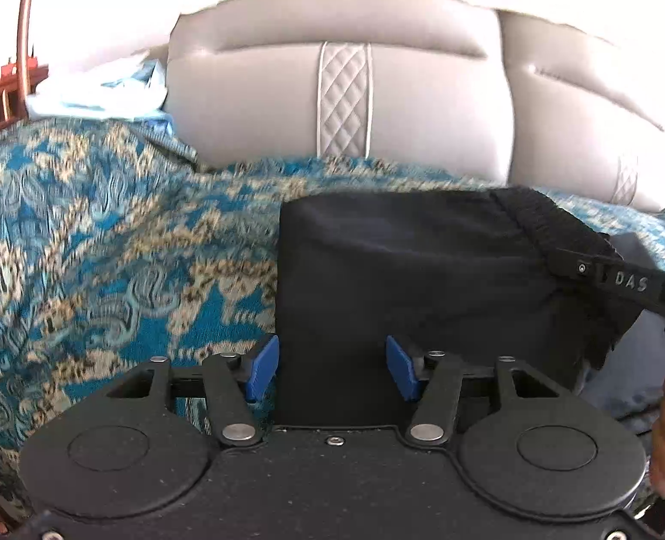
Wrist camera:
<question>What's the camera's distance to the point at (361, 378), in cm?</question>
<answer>The point at (361, 378) sits about 13.9 centimeters away.</answer>
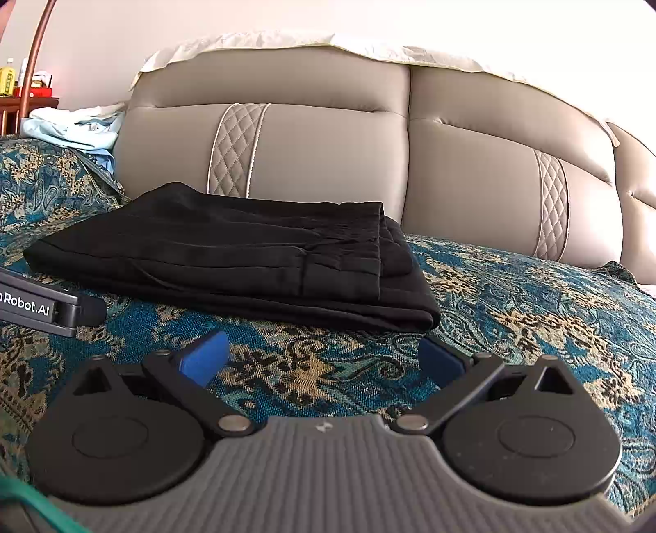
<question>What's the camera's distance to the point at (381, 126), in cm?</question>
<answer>The point at (381, 126) sits about 56.5 centimeters away.</answer>
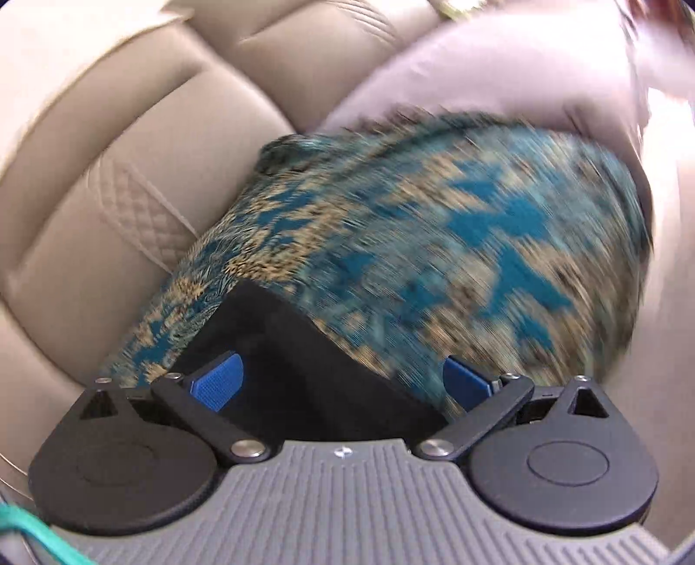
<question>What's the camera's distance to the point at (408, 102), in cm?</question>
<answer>The point at (408, 102) sits about 44.7 centimeters away.</answer>
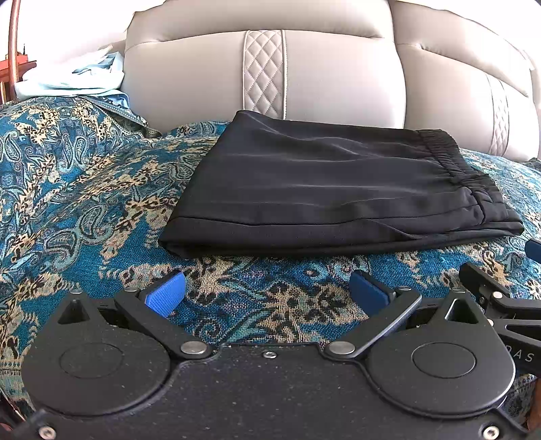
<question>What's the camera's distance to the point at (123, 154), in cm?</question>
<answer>The point at (123, 154) sits about 39.6 centimeters away.</answer>
